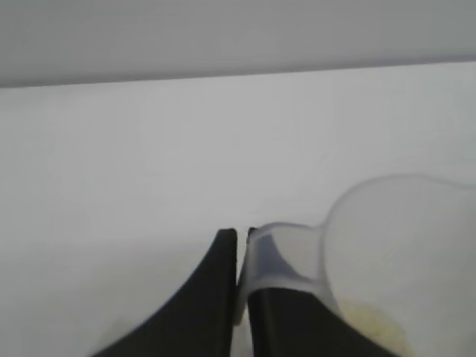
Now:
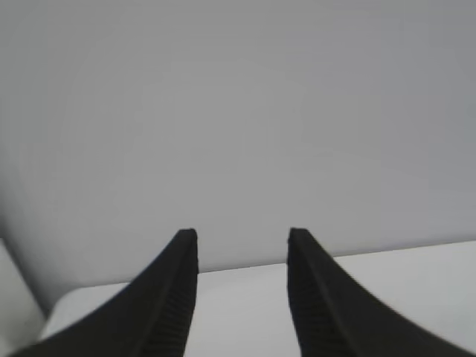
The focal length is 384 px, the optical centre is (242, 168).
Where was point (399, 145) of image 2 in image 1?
out of view
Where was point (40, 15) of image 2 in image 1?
out of view
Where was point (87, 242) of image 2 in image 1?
out of view
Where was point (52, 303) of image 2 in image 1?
out of view
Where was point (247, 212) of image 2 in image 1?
out of view
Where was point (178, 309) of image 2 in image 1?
on the gripper
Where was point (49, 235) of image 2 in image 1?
out of view
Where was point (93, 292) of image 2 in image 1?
out of view
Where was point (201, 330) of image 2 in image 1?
out of view
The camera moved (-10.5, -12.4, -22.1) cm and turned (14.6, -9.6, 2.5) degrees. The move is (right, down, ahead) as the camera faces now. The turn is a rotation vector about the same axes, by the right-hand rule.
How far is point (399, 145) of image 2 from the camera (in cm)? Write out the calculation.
In image 1: out of view, so can't triangulate
Depth ≈ 49.6 cm
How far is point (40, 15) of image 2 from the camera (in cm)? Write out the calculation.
In image 1: out of view, so can't triangulate
Depth ≈ 37.8 cm
